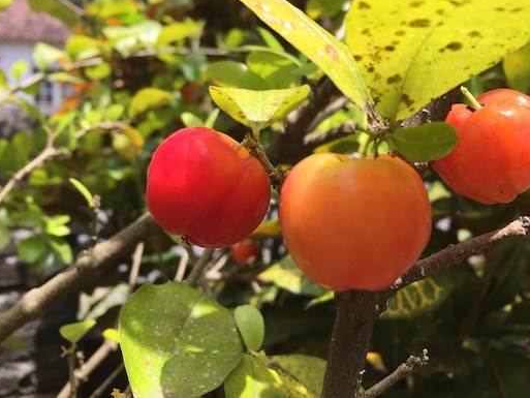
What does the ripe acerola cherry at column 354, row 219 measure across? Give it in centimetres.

Something like 2.4 centimetres.

